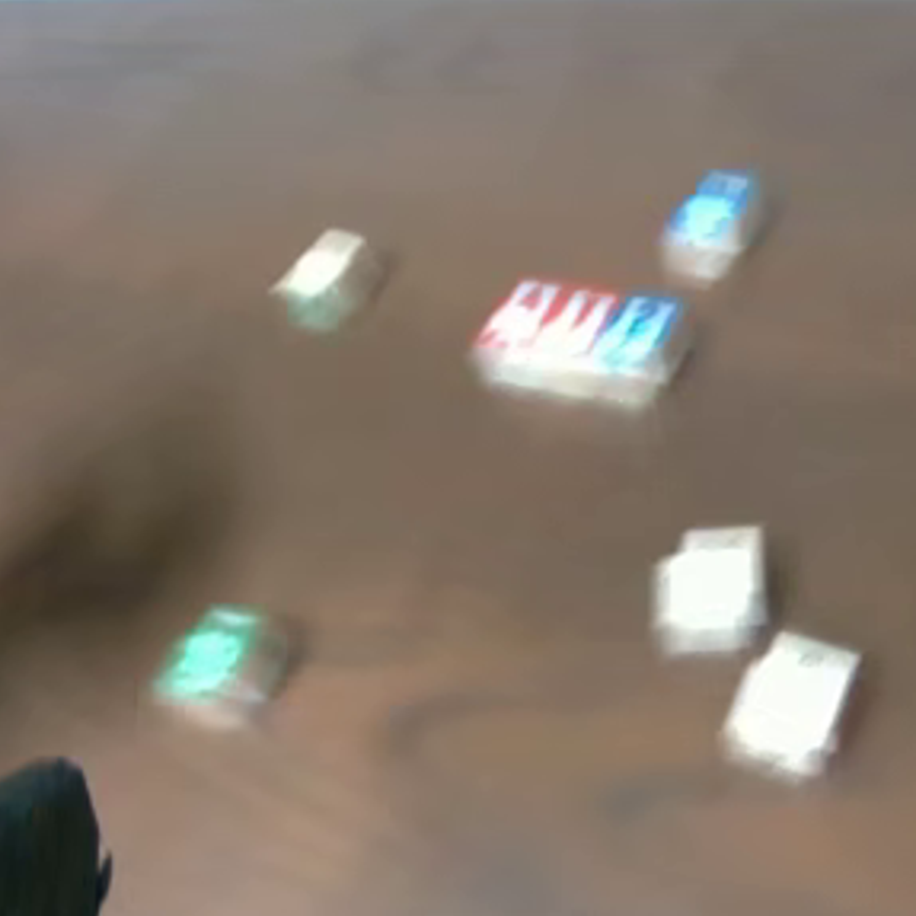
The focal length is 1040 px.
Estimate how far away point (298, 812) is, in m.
0.419
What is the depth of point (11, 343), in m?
0.658
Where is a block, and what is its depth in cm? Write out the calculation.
Position in the image: (780, 722)
Opposite edges: (737, 688), (837, 721)
Size in the image = sqrt((837 - 737)^2 + (721 - 688)^2) = 105 px
Physical size ≈ 3.6 cm
Distance = focal length * physical size / size in the image = 1040 * 3.6 / 105 = 35.7 cm
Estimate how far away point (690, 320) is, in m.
0.535
